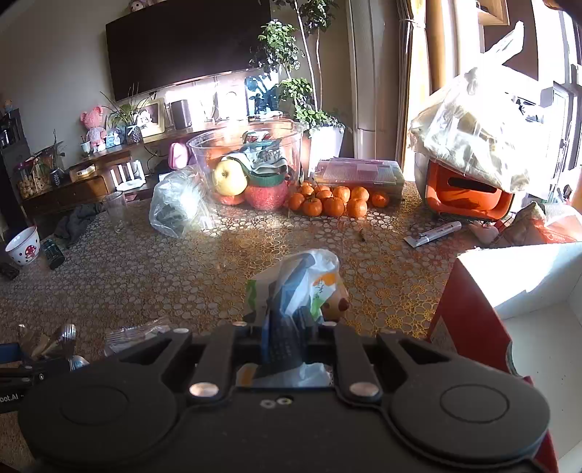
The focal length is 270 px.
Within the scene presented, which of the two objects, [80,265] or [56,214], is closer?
[80,265]

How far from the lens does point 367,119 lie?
4.775 feet

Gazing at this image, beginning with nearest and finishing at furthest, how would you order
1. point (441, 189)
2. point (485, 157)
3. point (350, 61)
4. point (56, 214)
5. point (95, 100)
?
point (485, 157) → point (441, 189) → point (350, 61) → point (95, 100) → point (56, 214)

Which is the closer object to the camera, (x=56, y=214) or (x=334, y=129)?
(x=334, y=129)

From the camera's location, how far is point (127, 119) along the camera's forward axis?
1.56 meters

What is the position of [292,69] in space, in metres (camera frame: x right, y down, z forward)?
(0.044, -1.106, 1.417)

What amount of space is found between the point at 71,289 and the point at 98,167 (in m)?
1.77

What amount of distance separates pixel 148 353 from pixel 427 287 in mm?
335

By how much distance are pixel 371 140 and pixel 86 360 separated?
1.69m

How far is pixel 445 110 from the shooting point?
1.095 ft

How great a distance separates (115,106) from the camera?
153.4cm

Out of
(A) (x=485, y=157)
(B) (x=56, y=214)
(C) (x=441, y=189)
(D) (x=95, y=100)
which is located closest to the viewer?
(A) (x=485, y=157)

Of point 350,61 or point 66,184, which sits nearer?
point 350,61

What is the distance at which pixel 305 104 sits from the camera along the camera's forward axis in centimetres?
152.9

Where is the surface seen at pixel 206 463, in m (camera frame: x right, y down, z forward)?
(-0.014, 0.037, 0.035)

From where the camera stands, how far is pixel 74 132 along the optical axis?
5.246 feet

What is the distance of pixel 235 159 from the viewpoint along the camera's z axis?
474 mm

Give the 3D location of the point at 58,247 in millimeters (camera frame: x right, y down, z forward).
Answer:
(-531, -1, 467)

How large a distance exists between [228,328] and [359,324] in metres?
0.23

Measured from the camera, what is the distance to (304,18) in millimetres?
1192

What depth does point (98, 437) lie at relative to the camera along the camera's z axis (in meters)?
0.03

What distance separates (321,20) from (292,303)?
170.9 centimetres

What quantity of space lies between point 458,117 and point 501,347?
1.172 ft
